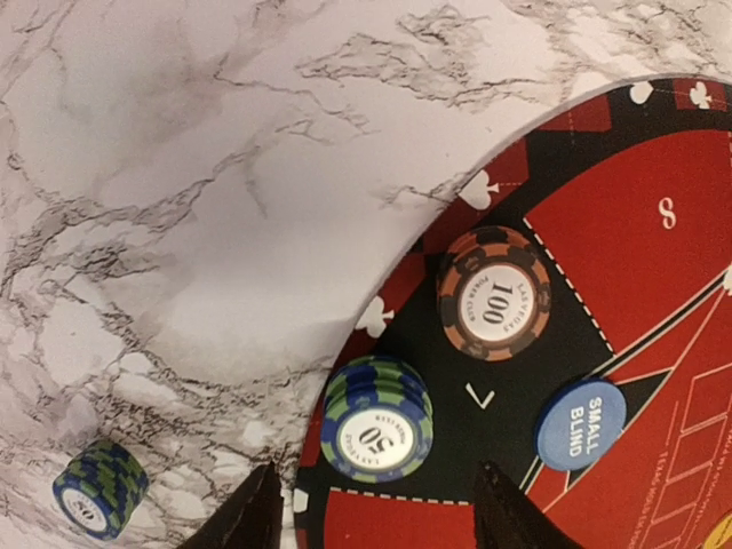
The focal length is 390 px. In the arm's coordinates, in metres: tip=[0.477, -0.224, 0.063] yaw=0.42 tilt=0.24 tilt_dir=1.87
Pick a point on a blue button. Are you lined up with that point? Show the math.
Blue button: at (583, 420)
Going straight down, the gripper lands at: (374, 419)
Error right in the picture ~ 0.094 m
Error up in the picture ~ -0.021 m
Picture right, in the arm's axes = (cos(yaw), sin(yaw)) = (cos(0.42), sin(0.42)) = (0.913, 0.408)
Picture up, in the arm's axes = (-sin(yaw), cos(yaw)) = (-0.408, 0.913)
Move = error right * picture right + error up * picture up = 0.094 * (0.913, 0.408) + (-0.021) * (-0.408, 0.913) = (0.094, 0.019) m
Target = tip + move = (0.477, -0.224) + (0.094, 0.019) = (0.571, -0.205) m
Length of the move = sqrt(0.094**2 + 0.019**2) = 0.096 m
Lined up (within 0.02 m)? 0.096 >= 0.02, so no
